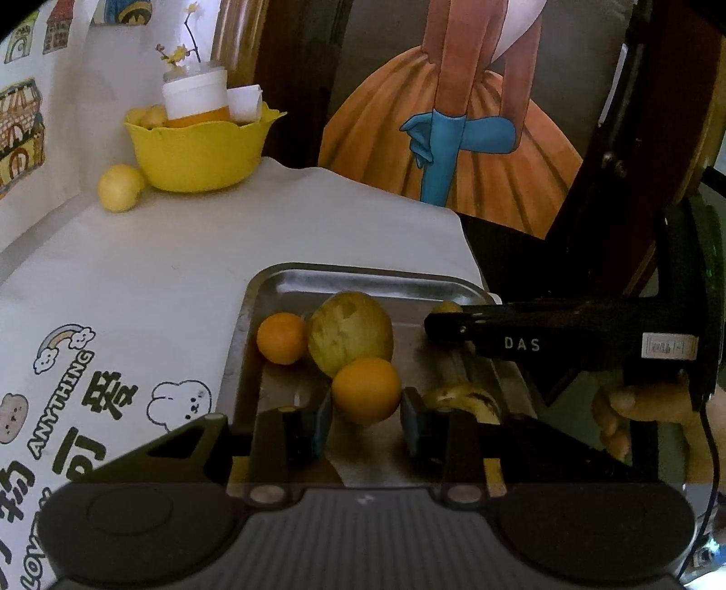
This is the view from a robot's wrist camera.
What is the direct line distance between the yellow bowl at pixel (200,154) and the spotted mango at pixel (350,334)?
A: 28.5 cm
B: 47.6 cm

A

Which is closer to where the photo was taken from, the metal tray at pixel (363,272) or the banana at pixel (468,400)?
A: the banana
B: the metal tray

A

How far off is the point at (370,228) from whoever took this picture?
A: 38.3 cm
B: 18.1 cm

A

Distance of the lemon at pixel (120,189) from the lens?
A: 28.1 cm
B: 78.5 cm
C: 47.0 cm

A

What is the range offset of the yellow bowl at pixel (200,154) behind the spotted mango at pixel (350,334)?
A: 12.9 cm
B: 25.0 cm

A

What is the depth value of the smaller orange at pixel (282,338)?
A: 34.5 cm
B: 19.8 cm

B

